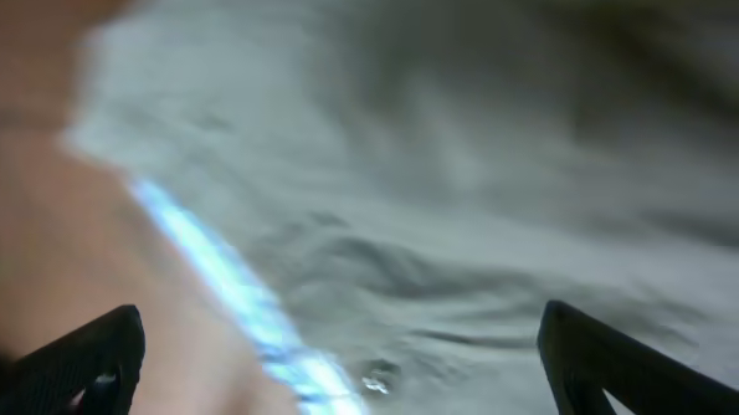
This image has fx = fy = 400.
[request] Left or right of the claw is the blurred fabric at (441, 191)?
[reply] right
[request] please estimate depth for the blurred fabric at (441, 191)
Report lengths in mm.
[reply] 183 mm
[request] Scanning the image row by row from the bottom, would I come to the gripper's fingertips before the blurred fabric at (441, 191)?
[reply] yes
